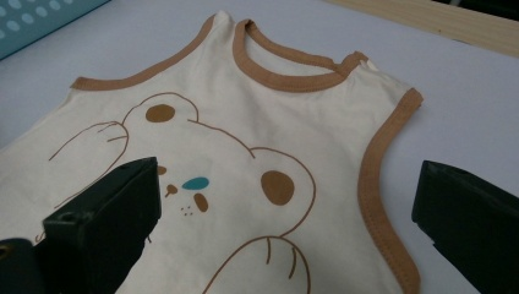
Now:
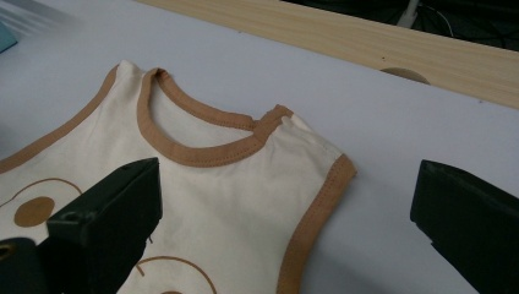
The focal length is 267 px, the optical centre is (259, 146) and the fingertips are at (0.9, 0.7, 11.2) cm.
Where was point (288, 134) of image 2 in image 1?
[366, 71]
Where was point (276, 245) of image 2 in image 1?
[356, 148]
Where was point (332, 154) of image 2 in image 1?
[404, 87]
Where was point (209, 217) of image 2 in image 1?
[301, 126]
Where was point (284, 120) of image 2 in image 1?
[362, 62]
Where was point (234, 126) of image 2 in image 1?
[319, 65]
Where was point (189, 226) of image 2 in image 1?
[285, 130]
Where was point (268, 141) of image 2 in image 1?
[350, 75]
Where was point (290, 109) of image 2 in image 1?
[366, 56]
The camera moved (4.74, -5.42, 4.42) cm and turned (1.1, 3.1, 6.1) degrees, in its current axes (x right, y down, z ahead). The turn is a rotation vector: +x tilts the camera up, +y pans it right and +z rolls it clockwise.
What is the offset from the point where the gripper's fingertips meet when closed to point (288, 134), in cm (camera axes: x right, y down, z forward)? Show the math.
Match in image 1: (366, 71)
Lens distortion: small
Corrected for the turn = (366, 71) rotated by (-1.1, -3.1, -6.1) degrees = (341, 68)
Shift in y = 68 − 134 = -66 px
Pixels from centre = 68 − 146 = -78 px
Depth = (focal length × move down − pixels from centre × move ahead) / shift = (267 × (-5.42) − (-78) × 4.42) / (-66) = (-1447.14 − (-344.76)) / (-66) = -1102.38 / (-66) = 16.7 cm
Right of the camera = (x − centre x) × depth / focal length = (288 − 259) × 16.7 / 267 = 1.8 cm
Down from the camera = (y − centre y) × depth / focal length = (134 − 146) × 16.7 / 267 = -0.8 cm
Offset = (right, down, depth) − fingertips = (1.8, -0.8, 16.7) − (0.9, 0.7, 11.2) = (0.9, -1.5, 5.5) cm
Between the fingers? no
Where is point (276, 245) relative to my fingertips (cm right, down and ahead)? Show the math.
Match in image 1: (356, 148)
Lens distortion: small
Corrected for the turn = (356, 148) rotated by (-1.1, -3.1, -6.1) degrees = (340, 144)
Shift in y = 144 − 245 = -101 px
Pixels from centre = 144 − 146 = -2 px
Depth = (focal length × move down − pixels from centre × move ahead) / shift = (267 × (-5.42) − (-2) × 4.42) / (-101) = (-1447.14 − (-8.84)) / (-101) = -1438.3 / (-101) = 14.2 cm
Right of the camera = (x − centre x) × depth / focal length = (276 − 259) × 14.2 / 267 = 0.9 cm
Down from the camera = (y − centre y) × depth / focal length = (245 − 146) × 14.2 / 267 = 5.3 cm
Offset = (right, down, depth) − fingertips = (0.9, 5.3, 14.2) − (0.9, 0.7, 11.2) = (0.0, 4.6, 3.0) cm
Between the fingers? no
